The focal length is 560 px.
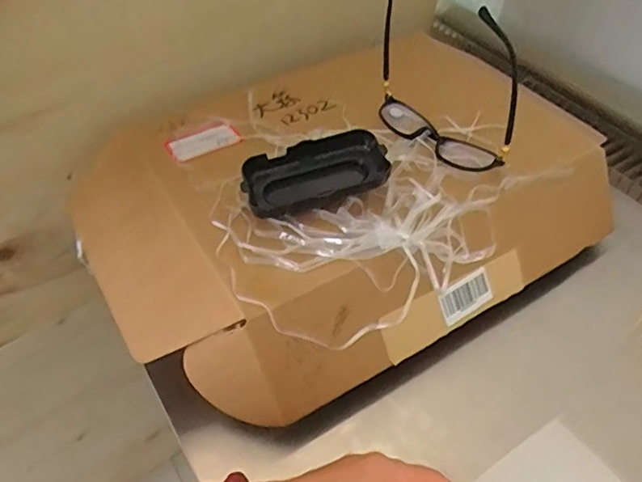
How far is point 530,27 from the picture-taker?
28.32 inches

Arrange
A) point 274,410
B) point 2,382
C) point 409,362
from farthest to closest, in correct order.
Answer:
point 2,382 → point 409,362 → point 274,410

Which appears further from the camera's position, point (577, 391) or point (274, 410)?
point (577, 391)

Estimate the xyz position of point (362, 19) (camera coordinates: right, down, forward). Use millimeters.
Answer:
(48, -257, 644)

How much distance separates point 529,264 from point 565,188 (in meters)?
0.071

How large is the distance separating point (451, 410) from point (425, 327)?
0.064 meters

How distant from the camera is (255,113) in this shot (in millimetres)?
524

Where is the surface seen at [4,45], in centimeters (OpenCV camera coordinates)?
(-25.3, -15.6, 44.3)

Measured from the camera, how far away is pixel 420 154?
459 millimetres

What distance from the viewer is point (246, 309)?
36.8 cm

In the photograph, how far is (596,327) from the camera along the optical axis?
47.2cm

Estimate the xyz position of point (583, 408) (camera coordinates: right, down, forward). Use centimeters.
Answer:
(19.8, 12.6, 41.8)

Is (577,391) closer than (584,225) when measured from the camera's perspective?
Yes

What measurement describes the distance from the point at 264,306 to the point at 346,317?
61mm

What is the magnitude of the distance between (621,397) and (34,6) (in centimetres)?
55.1

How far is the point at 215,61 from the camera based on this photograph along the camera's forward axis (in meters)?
0.549

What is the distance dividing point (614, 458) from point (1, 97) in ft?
1.811

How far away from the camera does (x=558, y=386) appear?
0.433m

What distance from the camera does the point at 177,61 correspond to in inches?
20.93

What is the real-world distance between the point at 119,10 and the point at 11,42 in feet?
0.296

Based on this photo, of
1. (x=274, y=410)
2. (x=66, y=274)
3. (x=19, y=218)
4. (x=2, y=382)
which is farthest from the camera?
(x=2, y=382)

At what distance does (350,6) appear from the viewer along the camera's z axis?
0.624m
